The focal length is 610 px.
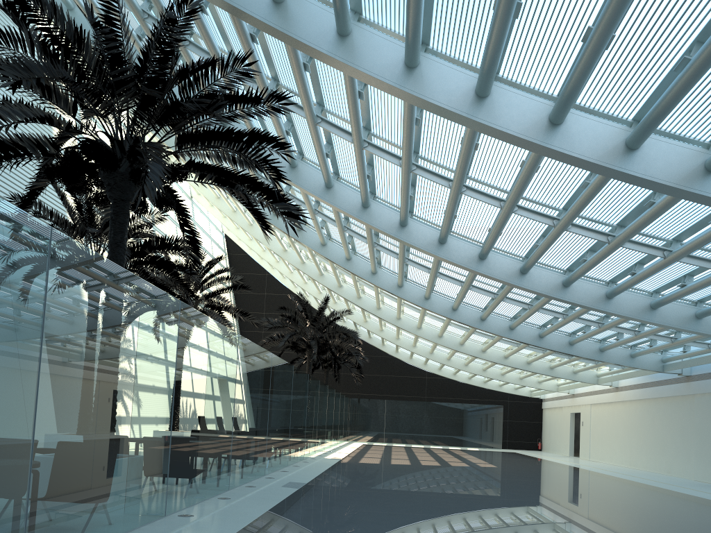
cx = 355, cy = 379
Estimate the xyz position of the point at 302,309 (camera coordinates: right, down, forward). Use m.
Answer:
(-2.41, -3.15, 27.50)

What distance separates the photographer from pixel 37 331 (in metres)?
4.54

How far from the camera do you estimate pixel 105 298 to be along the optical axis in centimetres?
556

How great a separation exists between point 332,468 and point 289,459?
1206 millimetres

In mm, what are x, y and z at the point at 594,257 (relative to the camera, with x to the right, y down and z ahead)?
(4400, -2232, 11136)

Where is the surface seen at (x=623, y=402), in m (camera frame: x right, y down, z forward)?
(10.80, 0.96, 24.35)

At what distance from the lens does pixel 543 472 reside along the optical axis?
61.8ft

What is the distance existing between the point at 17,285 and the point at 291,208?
428 cm

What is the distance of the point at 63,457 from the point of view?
4.98 metres

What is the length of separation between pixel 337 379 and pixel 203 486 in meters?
28.4

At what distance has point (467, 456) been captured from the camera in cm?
2700

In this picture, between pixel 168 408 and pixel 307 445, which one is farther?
pixel 307 445

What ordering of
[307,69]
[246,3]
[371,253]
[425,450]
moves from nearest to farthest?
[246,3] → [307,69] → [371,253] → [425,450]

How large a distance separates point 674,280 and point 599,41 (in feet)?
25.3

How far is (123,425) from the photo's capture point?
607 cm

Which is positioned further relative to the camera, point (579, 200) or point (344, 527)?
point (579, 200)

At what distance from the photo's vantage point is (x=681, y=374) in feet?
62.3

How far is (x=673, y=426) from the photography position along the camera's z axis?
1997 centimetres

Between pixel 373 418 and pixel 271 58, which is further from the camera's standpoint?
pixel 373 418

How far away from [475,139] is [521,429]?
101 feet

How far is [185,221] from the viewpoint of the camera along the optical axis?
32.9 feet

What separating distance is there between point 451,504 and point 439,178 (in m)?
5.64

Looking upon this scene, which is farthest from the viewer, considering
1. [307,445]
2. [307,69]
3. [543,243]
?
[307,445]
